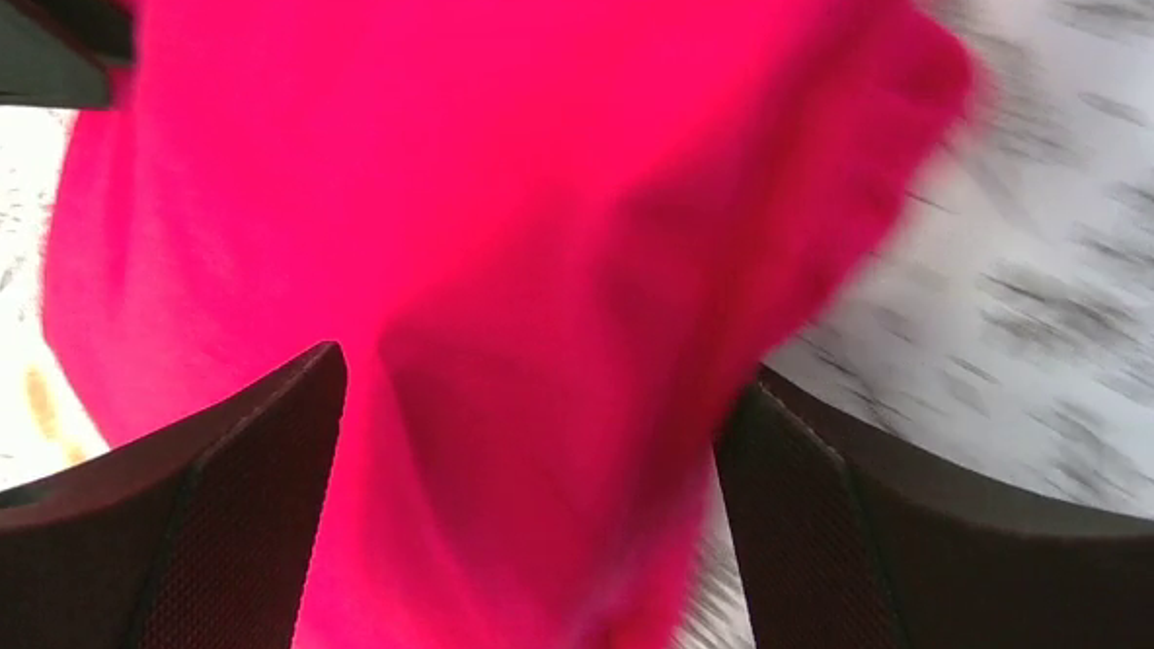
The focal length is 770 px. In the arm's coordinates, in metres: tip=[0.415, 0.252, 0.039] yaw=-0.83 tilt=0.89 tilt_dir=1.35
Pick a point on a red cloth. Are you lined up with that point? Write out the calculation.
Red cloth: pixel (533, 94)
Spot straight below the gripper: (531, 355)
Gap right in the image ≈ 0.000 m
Gap up in the image ≈ 0.050 m
Image right, in the arm's axes = (cos(yaw), sin(yaw)) = (cos(-0.83), sin(-0.83)) = (0.675, -0.738)
Image up, in the arm's axes = (-sin(yaw), cos(yaw)) = (0.738, 0.675)
Move = gap right × image right + gap up × image up = 0.000 × (0.675, -0.738) + 0.050 × (0.738, 0.675) = (0.037, 0.034) m
New position = tip + move = (0.415, 0.252) + (0.037, 0.034) = (0.452, 0.286) m
Length of the move = √(0.037² + 0.034²) = 0.050 m
Lined up (within 0.02 m)? 0.050 ≥ 0.02, so no
